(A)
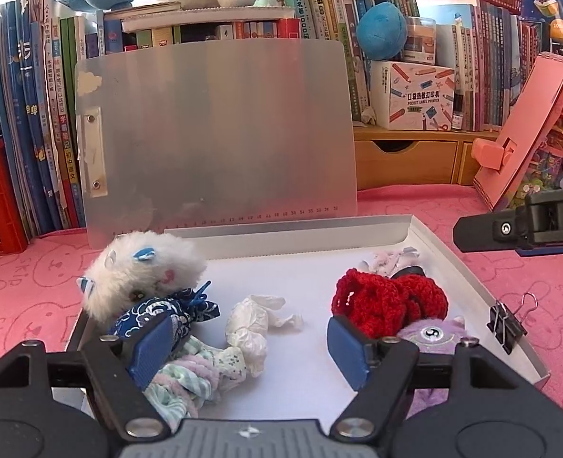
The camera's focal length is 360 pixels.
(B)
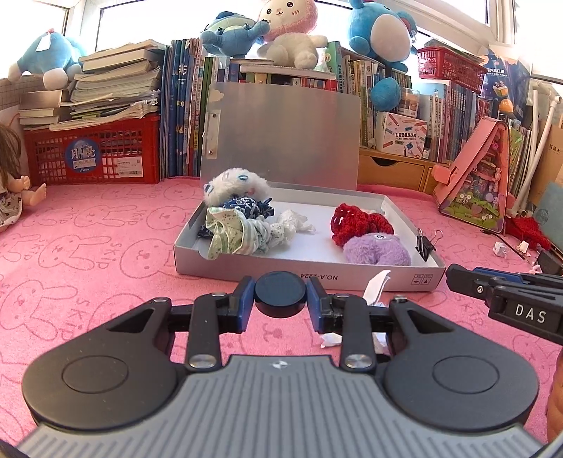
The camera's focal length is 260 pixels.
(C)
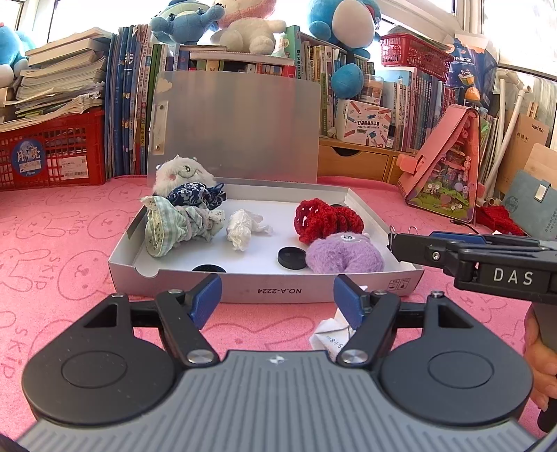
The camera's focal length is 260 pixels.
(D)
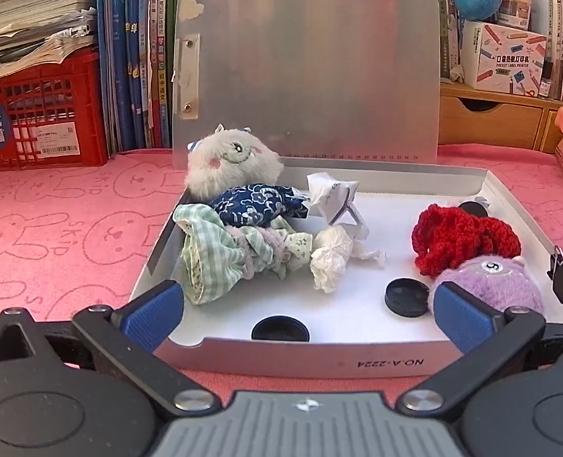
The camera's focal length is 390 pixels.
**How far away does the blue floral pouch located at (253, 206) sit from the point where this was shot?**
roughly 0.273m

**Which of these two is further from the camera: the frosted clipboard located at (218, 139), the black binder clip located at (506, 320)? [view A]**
the frosted clipboard

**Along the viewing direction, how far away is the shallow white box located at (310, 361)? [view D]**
roughly 0.198m

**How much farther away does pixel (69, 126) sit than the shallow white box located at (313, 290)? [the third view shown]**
roughly 0.116m

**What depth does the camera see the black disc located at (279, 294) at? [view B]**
roughly 0.126m

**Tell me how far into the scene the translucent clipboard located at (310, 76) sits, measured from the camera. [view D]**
roughly 0.419m

